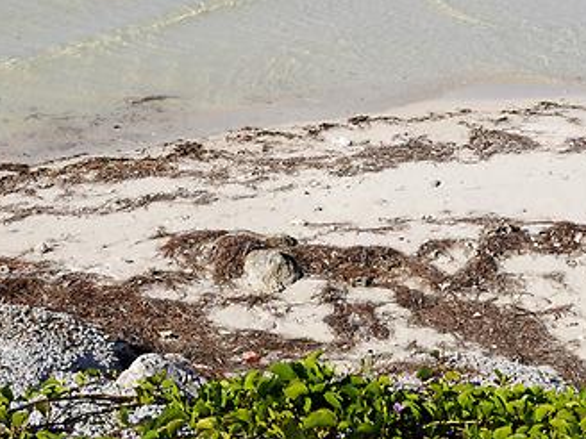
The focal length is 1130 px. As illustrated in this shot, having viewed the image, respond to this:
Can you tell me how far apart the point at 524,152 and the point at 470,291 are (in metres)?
2.51

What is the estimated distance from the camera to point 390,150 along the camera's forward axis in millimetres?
8877

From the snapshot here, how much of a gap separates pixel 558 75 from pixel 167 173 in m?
4.74

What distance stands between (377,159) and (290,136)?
1079 millimetres

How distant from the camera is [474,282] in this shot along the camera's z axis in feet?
21.9

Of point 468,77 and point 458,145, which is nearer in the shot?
point 458,145

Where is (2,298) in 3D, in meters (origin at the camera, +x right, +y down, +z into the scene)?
(-1.67, 0.45, 6.50)

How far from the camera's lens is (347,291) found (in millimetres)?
6576

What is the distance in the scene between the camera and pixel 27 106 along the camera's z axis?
10408mm

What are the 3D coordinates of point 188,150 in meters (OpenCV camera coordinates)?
(-0.85, -0.56, 9.09)

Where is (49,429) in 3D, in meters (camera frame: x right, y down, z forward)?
(-0.79, 0.68, 3.71)

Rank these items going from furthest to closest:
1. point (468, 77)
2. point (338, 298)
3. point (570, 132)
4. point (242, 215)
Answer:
point (468, 77), point (570, 132), point (242, 215), point (338, 298)

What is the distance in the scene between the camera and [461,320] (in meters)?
6.29

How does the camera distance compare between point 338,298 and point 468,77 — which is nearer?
point 338,298

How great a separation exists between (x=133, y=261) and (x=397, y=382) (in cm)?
232

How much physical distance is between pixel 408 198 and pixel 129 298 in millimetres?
2252

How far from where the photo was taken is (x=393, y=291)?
259 inches

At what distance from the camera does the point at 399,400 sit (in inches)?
154

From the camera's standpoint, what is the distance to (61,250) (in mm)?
7235

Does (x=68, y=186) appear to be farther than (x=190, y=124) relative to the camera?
No

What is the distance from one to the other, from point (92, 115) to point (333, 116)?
2.21m

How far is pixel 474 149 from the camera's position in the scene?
29.2 ft

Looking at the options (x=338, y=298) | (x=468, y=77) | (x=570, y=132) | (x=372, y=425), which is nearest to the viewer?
(x=372, y=425)
